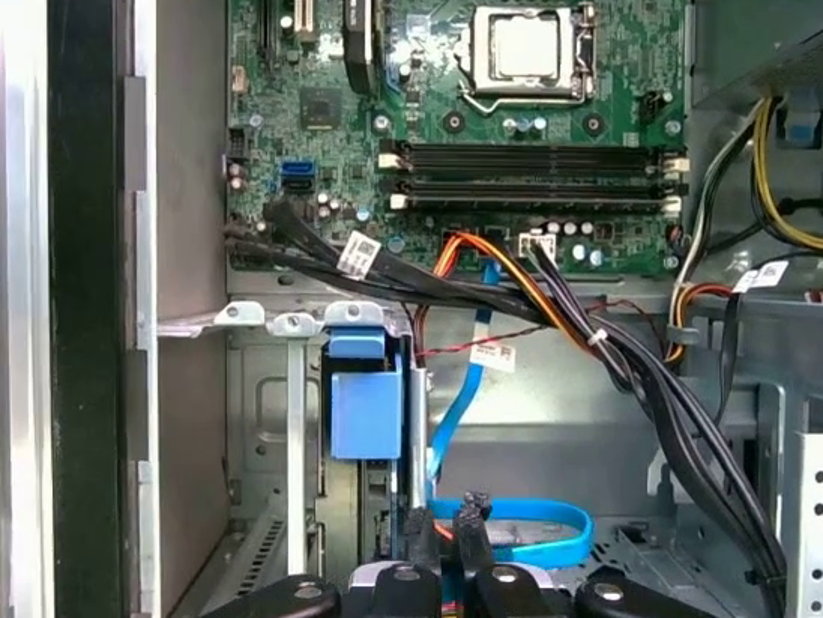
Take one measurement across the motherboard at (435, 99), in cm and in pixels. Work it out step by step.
Physical size ≈ 24.2 cm
Opposite edges: (230, 96), (682, 104)
Apparent size = √((682 − 230)² + (104 − 96)²) = 452 px
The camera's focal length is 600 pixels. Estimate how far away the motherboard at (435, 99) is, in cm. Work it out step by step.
Distance from the camera = focal length × physical size ÷ apparent size = 600 × 24.2 ÷ 452 = 32.1 cm
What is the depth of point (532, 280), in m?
0.269
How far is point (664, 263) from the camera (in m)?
0.320
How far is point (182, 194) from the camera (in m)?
0.255
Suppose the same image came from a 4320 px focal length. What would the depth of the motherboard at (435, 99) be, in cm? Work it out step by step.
Distance from the camera = focal length × physical size ÷ apparent size = 4320 × 24.2 ÷ 452 = 231.3 cm
